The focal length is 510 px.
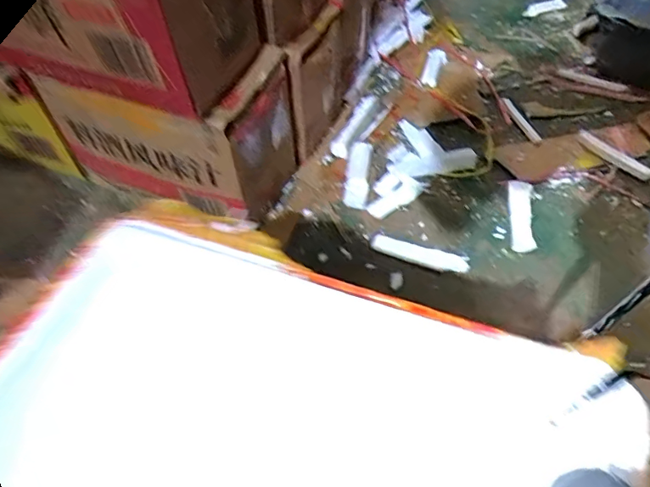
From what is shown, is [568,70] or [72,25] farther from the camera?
[568,70]

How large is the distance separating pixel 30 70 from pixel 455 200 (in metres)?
0.626

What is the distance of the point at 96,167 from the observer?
792 millimetres

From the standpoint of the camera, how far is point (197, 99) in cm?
64.5

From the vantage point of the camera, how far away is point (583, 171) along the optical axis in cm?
84.9

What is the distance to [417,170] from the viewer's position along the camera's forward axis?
844mm

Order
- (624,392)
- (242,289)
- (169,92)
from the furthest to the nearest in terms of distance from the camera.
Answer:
(169,92) > (242,289) > (624,392)

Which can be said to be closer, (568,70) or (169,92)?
(169,92)

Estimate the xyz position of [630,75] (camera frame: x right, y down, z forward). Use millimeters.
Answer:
(591, -325, 979)

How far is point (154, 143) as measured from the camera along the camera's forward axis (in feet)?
2.118

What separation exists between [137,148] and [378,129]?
1.360ft

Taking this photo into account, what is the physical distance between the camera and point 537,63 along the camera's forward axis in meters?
1.047

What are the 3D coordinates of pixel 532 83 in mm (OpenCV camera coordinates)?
(413, -318, 1005)

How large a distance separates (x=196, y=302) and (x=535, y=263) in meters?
0.523

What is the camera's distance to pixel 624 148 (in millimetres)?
890

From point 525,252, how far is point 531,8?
697 mm

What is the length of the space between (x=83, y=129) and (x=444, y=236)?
546 millimetres

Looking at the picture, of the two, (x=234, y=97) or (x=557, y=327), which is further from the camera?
(x=557, y=327)

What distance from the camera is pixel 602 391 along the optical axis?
33.1cm

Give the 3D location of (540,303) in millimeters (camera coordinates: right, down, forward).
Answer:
(301, 83, 705)

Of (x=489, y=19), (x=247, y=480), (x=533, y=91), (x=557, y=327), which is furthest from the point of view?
(x=489, y=19)

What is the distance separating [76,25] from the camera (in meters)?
0.512

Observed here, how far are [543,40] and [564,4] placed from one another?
15.8cm
